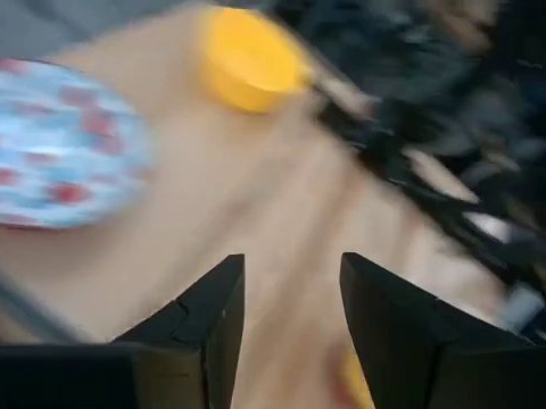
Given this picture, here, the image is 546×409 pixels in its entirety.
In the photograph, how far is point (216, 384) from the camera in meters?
0.07

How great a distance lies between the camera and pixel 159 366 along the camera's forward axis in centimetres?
3.9

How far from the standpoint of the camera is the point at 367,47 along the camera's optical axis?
2653mm

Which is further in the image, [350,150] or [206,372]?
[350,150]

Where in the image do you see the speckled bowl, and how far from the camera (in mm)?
[22, 143], 249 mm

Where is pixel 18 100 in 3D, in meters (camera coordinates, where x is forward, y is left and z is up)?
(0.255, 0.181, 0.074)

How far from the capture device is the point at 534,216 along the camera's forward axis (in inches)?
13.04

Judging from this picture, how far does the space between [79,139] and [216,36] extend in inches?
7.19

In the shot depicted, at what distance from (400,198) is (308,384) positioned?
42.5cm

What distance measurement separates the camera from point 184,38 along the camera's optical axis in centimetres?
40.3

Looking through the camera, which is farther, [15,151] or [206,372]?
[15,151]

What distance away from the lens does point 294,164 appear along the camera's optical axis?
2.034 feet

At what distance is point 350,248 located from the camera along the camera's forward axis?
0.59 meters

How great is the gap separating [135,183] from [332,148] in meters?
0.48

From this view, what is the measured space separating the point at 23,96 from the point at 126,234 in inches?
4.87

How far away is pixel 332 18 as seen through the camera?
8.079 feet

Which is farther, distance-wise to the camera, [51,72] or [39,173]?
[51,72]

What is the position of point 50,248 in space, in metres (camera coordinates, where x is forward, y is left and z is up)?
(0.231, 0.143, -0.028)
